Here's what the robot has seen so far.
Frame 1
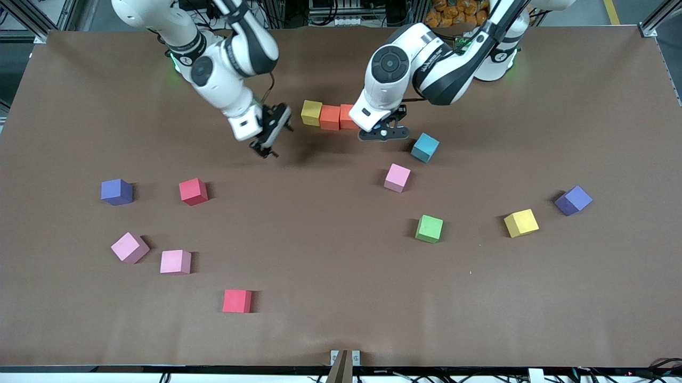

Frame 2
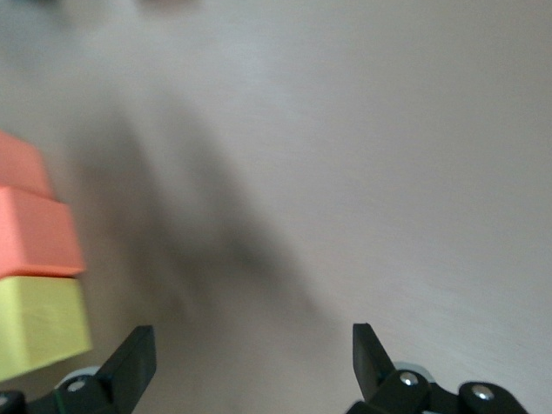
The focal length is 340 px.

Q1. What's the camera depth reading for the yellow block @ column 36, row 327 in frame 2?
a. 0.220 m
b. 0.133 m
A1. a. 0.220 m

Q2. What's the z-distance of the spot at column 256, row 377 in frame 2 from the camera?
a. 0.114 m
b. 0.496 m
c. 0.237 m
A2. c. 0.237 m

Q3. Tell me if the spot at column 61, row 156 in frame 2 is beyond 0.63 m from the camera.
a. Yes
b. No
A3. b. No

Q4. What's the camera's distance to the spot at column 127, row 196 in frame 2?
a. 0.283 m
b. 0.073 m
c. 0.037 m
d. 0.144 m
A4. a. 0.283 m

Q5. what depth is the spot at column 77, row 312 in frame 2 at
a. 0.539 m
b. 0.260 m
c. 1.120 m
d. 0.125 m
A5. b. 0.260 m

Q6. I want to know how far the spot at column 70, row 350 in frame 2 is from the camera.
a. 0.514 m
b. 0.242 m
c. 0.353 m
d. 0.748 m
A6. b. 0.242 m

